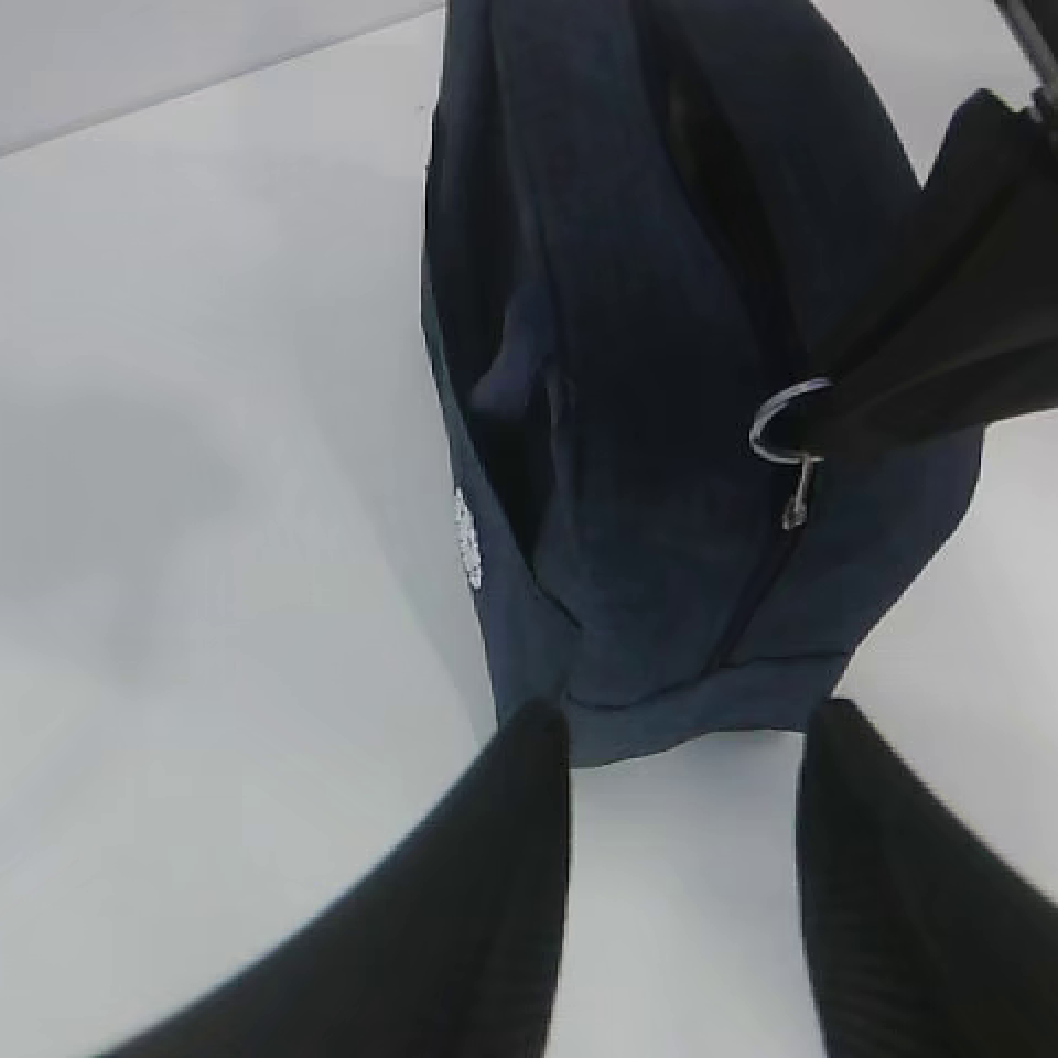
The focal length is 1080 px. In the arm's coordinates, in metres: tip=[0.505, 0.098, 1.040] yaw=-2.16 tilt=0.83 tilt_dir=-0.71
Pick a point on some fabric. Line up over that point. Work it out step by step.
Fabric: pixel (673, 188)
Where the gripper would land: (564, 943)
Gap right in the image ≈ 0.009 m
Gap up in the image ≈ 0.167 m
Image right, in the arm's axes = (cos(yaw), sin(yaw)) = (cos(-2.16), sin(-2.16)) = (-0.556, -0.831)
Image up, in the arm's axes = (-sin(yaw), cos(yaw)) = (0.831, -0.556)
Move = gap right × image right + gap up × image up = 0.009 × (-0.556, -0.831) + 0.167 × (0.831, -0.556) = (0.134, -0.100) m
Target = tip + move = (0.505, 0.098) + (0.134, -0.100) = (0.639, -0.002) m
Length of the move = √(0.134² + (-0.100)²) = 0.167 m
Lined up before the move (within 0.02 m)? 0.167 ≥ 0.02, so no
